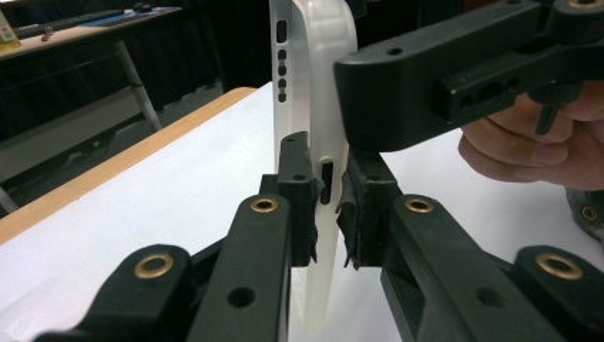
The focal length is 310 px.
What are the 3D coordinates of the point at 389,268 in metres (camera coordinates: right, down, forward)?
(0.024, 0.026, 0.083)

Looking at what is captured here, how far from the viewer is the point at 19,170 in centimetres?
134.0

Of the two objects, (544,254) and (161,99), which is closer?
(544,254)

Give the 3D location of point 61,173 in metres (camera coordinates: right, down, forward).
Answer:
(-1.351, 0.010, 1.725)

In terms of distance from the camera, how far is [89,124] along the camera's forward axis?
1.537 m

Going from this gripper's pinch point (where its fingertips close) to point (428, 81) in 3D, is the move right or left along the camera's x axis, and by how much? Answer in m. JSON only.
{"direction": "right", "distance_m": 0.017}

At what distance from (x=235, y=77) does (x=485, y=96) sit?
1.489m

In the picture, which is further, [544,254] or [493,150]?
[493,150]

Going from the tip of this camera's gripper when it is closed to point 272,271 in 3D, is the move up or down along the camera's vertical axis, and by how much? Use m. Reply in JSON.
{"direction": "down", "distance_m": 0.016}

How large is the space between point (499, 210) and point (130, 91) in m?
1.833

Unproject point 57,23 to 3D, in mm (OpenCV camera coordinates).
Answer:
(-967, -585, 1214)

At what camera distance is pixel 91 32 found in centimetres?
102.8

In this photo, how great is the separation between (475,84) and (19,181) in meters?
1.957

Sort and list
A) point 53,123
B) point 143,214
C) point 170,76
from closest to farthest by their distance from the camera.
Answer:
point 143,214 → point 53,123 → point 170,76

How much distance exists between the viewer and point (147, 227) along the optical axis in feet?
1.060

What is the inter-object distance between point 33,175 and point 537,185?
213.8cm

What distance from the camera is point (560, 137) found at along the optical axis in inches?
5.07

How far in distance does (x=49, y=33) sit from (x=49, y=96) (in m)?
0.512

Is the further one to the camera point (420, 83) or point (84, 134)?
point (84, 134)

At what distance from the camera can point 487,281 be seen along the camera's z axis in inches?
2.06

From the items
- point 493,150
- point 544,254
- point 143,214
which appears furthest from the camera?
point 143,214

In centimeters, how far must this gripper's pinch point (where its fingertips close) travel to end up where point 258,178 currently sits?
26.4

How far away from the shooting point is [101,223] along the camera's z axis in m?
0.336

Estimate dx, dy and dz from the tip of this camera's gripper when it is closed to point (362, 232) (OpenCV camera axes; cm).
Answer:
(0.7, 1.5, -2.6)

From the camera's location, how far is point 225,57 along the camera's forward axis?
140.0 cm

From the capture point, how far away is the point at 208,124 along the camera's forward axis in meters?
0.508
